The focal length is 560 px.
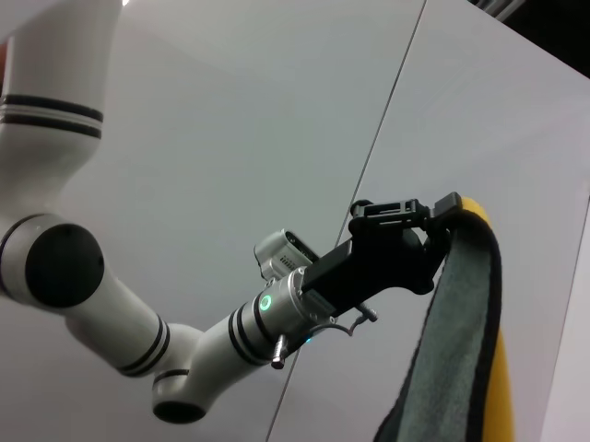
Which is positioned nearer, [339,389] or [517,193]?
[339,389]

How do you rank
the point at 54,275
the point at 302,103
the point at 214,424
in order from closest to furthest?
the point at 54,275 → the point at 214,424 → the point at 302,103

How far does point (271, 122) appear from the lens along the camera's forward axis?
0.727 meters

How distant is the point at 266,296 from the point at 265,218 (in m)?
0.234

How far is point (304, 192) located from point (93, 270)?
35.6 centimetres

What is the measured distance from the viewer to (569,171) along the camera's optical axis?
0.854 meters

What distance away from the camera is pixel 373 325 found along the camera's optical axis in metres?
0.713

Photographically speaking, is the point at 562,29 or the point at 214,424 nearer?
the point at 214,424

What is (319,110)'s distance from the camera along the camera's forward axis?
750 mm

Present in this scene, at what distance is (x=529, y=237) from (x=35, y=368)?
659 millimetres

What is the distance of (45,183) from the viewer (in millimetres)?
409

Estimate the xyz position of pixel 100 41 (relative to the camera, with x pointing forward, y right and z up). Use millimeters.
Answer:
(404, -143, 129)

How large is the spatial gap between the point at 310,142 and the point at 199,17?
0.215 metres

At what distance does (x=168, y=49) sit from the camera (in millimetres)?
713

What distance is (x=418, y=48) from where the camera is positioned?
31.89 inches

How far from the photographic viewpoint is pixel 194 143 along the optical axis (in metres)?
0.695

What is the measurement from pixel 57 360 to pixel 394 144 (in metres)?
0.494

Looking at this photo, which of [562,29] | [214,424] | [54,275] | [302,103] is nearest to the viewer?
[54,275]

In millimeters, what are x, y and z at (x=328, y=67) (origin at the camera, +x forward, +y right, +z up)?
(764, 37, 212)

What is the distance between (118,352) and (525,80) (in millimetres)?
708

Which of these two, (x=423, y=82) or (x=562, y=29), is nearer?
(x=423, y=82)

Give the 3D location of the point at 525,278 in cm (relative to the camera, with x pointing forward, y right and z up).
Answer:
(79.6, 31.6, -8.0)

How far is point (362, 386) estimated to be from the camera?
694 millimetres
